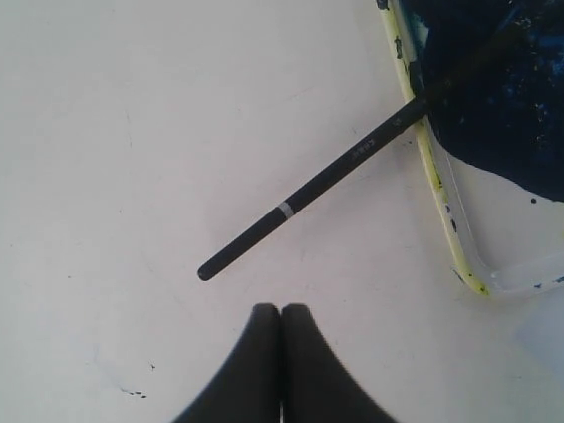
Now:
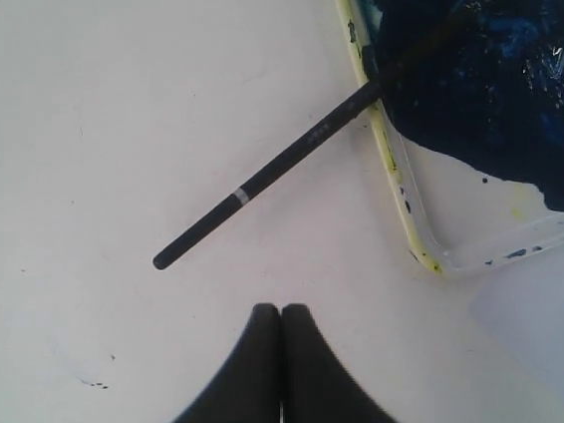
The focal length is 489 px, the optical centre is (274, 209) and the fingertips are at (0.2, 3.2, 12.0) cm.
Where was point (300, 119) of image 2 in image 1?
[343, 135]
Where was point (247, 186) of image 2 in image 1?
[292, 199]
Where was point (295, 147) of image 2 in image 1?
[340, 161]
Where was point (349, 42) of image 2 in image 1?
[395, 58]
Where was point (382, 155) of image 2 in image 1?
[427, 172]
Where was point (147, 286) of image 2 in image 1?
[190, 298]
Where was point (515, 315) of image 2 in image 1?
out of view
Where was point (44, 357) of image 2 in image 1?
[85, 364]
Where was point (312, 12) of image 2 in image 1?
[358, 28]
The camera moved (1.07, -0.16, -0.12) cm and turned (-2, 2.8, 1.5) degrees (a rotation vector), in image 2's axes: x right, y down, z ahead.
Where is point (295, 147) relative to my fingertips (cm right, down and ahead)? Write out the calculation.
Same point in image 1: (340, 161)
Lens distortion: small
With the camera's turn undone = (340, 161) rotated by (2, -2.8, -1.5) degrees = (315, 143)
Shift in x = 315 - 295 = 20 px
Pixels from centre = 315 - 274 = 41 px
Depth = (focal length × move right - pixels from centre × move ahead) / shift = (489 × 1.07 - 41 × (-0.12)) / 20 = (523.23 - (-4.92)) / 20 = 528.15 / 20 = 26.4 cm
Right of the camera = (x - centre x) × depth / focal length = (295 - 274) × 26.4 / 489 = 1.1 cm
Down from the camera = (y - centre y) × depth / focal length = (147 - 209) × 26.4 / 489 = -3.3 cm
From the fingertips = (right, down, depth) - fingertips = (1.1, -3.3, 26.4) - (0.2, 3.2, 12.0) = (0.9, -6.5, 14.4) cm
Between the fingers? no
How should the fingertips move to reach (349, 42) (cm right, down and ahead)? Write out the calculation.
Same point in image 1: (395, 58)
Lens distortion: small
With the camera's turn undone = (395, 58) rotated by (2, -2.8, -1.5) degrees = (367, 38)
Shift in x = 367 - 349 = 18 px
Pixels from centre = 367 - 274 = 93 px
Depth = (focal length × move right - pixels from centre × move ahead) / shift = (489 × 1.07 - 93 × (-0.12)) / 18 = (523.23 - (-11.16)) / 18 = 534.39 / 18 = 29.7 cm
Right of the camera = (x - centre x) × depth / focal length = (349 - 274) × 29.7 / 489 = 4.6 cm
Down from the camera = (y - centre y) × depth / focal length = (42 - 209) × 29.7 / 489 = -10.1 cm
From the fingertips = (right, down, depth) - fingertips = (4.6, -10.1, 29.7) - (0.2, 3.2, 12.0) = (4.4, -13.3, 17.7) cm
Between the fingers? no
